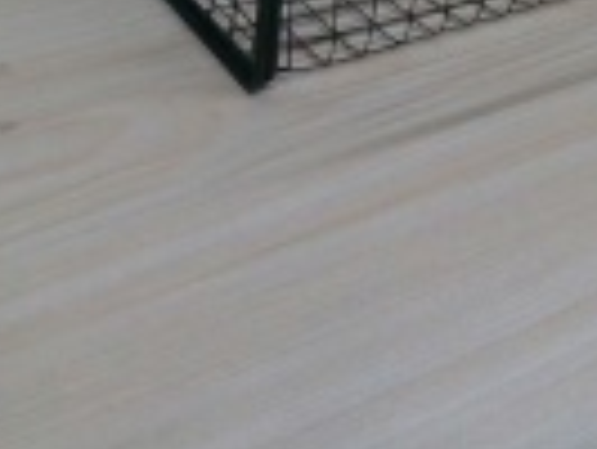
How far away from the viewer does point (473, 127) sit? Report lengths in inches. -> 10.5in.
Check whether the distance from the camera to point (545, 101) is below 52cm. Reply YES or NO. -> YES.
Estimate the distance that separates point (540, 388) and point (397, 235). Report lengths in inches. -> 2.0in.
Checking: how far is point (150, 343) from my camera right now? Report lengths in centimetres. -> 20.7cm.
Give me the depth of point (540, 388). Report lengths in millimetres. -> 203mm.
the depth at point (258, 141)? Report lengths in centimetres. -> 25.9cm.
